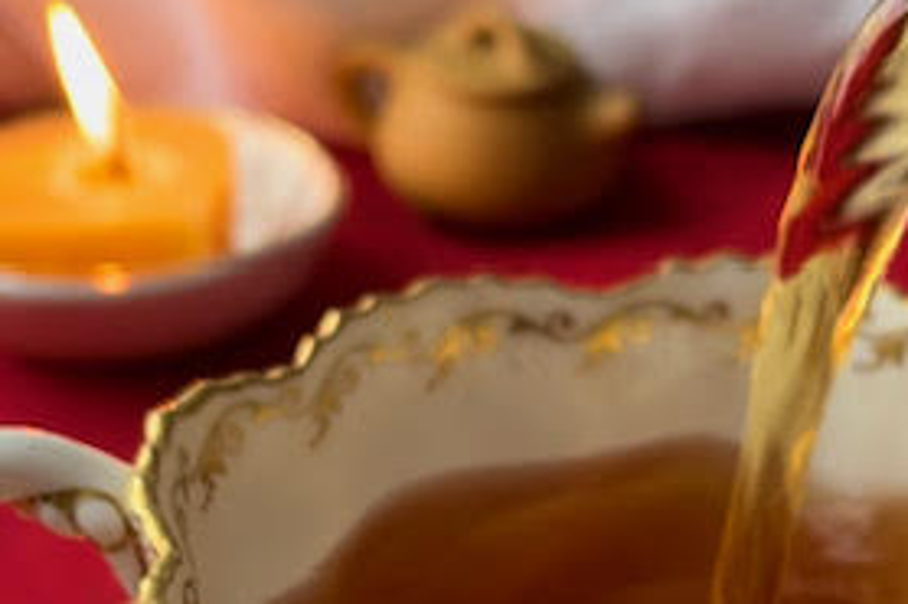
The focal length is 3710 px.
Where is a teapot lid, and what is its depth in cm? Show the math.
Location: (498, 57)
Endpoints: (422, 40), (586, 73)
Apparent span = √((586 − 422)² + (73 − 40)²) = 167 px
True span ≈ 2.4 cm
Depth = focal length × true span / apparent span = 3710 × 2.4 / 167 = 53.3 cm
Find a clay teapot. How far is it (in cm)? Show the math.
Location: (488, 119)
Endpoints: (338, 83), (618, 155)
Apparent span = √((618 − 338)² + (155 − 83)²) = 289 px
True span ≈ 4.1 cm
Depth = focal length × true span / apparent span = 3710 × 4.1 / 289 = 52.6 cm
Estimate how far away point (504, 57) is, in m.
0.54
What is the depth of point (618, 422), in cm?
39.9
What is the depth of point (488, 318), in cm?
39.3
